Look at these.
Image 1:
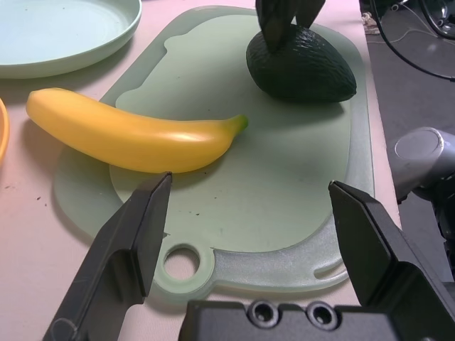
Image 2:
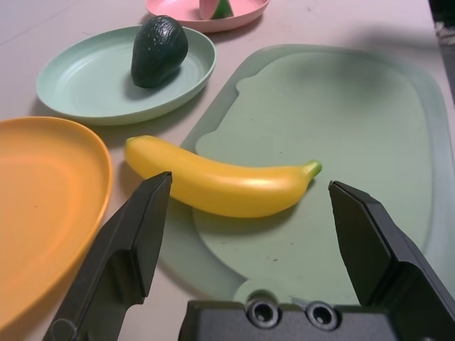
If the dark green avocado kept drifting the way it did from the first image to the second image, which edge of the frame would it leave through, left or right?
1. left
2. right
1. left
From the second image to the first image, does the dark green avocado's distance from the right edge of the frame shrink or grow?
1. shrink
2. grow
1. shrink
